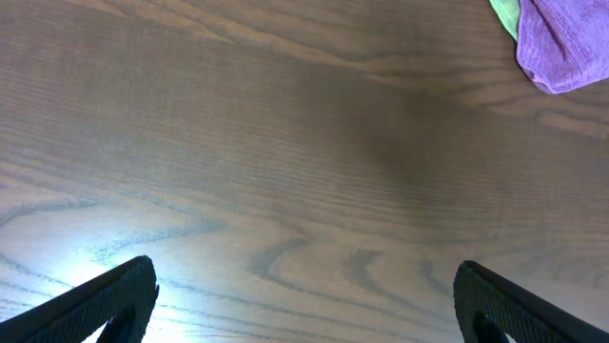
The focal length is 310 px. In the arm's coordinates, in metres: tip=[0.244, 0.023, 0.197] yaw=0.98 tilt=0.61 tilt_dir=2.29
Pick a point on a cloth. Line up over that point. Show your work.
Cloth: at (508, 19)
Spot straight below the gripper: (263, 240)
Offset right in the image ~ 0.283 m
Offset up in the image ~ 0.258 m
Image right, in the arm's axes = (cos(yaw), sin(yaw)) = (cos(0.98), sin(0.98)) = (0.557, 0.830)
Image up, in the arm's axes = (-sin(yaw), cos(yaw)) = (-0.830, 0.557)
Move = offset right * image right + offset up * image up = 0.283 * (0.557, 0.830) + 0.258 * (-0.830, 0.557) = (-0.057, 0.379) m
Target = tip + move = (0.244, 0.023) + (-0.057, 0.379) = (0.187, 0.402) m
Distance to move = sqrt((-0.057)**2 + 0.379**2) = 0.383 m
Lined up to begin with (within 0.02 m)? 0.383 >= 0.02, so no
